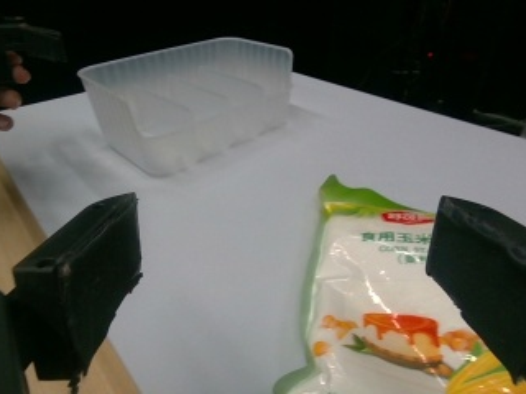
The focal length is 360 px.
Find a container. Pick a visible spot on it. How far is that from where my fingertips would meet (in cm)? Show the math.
Where the fingertips would meet: pixel (275, 217), depth ≈ 11.2 cm
Container: pixel (191, 122), depth ≈ 36.6 cm
Ahead = object depth - fingertip depth = 36.6 - 11.2 = 25.4 cm
Right of the fingertips ≈ -6.6 cm
Down from the fingertips ≈ -8.3 cm
Total distance = √(ahead² + right² + down²) = √(25.4² + (-6.6)² + (-8.3)²) = 27.5 cm
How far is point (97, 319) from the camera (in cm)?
7.1
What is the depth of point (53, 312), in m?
0.062
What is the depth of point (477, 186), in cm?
36.1
